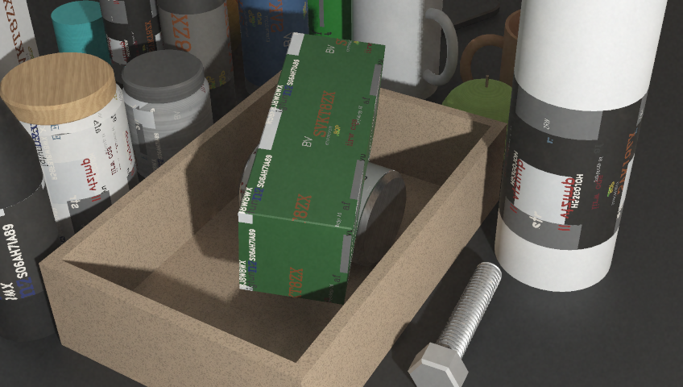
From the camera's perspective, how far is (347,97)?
2.103 feet

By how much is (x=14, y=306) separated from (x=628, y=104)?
0.42m

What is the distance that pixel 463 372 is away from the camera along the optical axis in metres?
0.59

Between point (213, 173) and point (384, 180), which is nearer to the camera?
point (384, 180)

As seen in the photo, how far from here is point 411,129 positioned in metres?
0.76

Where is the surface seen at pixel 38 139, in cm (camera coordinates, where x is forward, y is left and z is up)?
(62.1, 20.4, 3.7)

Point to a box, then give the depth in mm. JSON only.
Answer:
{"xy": [311, 170], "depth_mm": 588}

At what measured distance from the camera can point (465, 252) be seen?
2.334ft

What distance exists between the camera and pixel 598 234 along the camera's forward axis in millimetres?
648

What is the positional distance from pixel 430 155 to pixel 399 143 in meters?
0.03

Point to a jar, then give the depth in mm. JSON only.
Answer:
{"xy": [164, 105], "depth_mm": 738}

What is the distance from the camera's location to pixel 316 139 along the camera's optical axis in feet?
2.00

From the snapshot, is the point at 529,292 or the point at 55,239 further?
the point at 529,292

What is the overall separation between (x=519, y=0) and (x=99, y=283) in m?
0.66

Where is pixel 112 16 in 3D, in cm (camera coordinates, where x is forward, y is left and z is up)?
(80.8, 20.0, 15.5)

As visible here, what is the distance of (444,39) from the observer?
0.99 metres

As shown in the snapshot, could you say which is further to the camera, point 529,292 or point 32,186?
point 529,292

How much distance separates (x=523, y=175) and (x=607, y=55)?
110 millimetres

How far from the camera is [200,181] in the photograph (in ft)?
2.35
